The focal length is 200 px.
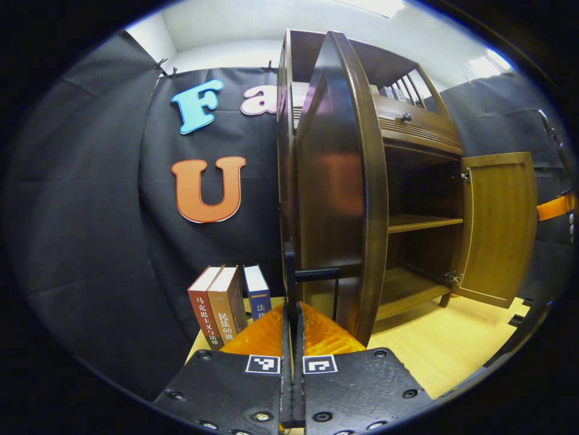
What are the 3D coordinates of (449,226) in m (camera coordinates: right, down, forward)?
(0.524, 0.031, 0.472)

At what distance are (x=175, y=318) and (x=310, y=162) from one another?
38.49 inches

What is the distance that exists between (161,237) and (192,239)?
0.486ft

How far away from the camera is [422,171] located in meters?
0.583

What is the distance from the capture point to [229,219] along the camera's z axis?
732 mm

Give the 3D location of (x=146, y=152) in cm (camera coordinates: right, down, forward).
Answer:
(-64.1, -32.8, 63.7)

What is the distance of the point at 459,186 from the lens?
0.410 metres

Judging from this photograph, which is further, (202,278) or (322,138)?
(202,278)

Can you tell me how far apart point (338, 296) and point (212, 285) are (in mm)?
260

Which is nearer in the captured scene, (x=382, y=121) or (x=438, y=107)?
(x=382, y=121)

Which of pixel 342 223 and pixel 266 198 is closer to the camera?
pixel 342 223

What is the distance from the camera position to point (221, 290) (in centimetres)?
31.0

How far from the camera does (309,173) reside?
0.247m

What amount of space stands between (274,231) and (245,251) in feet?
0.490

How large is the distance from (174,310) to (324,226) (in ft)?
3.041

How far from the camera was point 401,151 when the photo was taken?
1.269 feet

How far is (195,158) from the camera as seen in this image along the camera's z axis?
0.697 meters

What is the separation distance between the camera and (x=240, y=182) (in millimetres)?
734

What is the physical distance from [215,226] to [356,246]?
2.248 ft

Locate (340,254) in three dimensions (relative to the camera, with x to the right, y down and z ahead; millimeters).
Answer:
(43, 35, 158)

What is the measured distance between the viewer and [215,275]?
37.9 cm

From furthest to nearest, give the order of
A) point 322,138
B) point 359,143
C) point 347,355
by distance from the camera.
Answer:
point 322,138
point 359,143
point 347,355

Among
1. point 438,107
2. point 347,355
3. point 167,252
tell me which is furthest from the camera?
point 167,252
